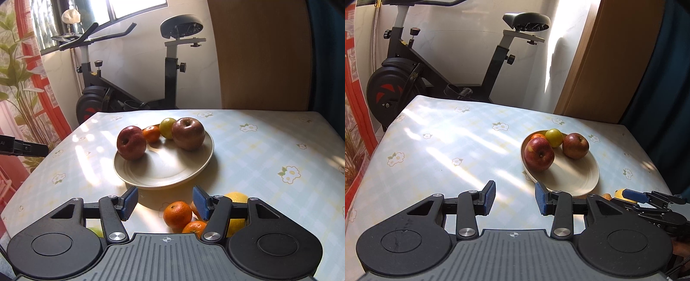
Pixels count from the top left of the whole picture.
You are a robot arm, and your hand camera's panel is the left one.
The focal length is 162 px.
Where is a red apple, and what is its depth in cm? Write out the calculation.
Location: (131, 142)
Endpoints: (125, 127), (137, 159)
Apparent size = √((137 − 125)² + (159 − 127)²) = 34 px
Actual size ≈ 6.6 cm
Distance = focal length × actual size ÷ apparent size = 162 × 6.6 ÷ 34 = 31.4 cm
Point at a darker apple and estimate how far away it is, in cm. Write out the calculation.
Location: (187, 133)
Endpoints: (171, 134), (205, 134)
Apparent size = 205 − 171 = 34 px
Actual size ≈ 6.3 cm
Distance = focal length × actual size ÷ apparent size = 162 × 6.3 ÷ 34 = 30.0 cm
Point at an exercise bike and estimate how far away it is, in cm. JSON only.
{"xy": [171, 83], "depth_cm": 78.3}
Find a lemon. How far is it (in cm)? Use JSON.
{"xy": [236, 196], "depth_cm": 16.4}
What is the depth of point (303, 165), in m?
0.215
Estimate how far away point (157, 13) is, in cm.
75.5
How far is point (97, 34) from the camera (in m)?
0.935
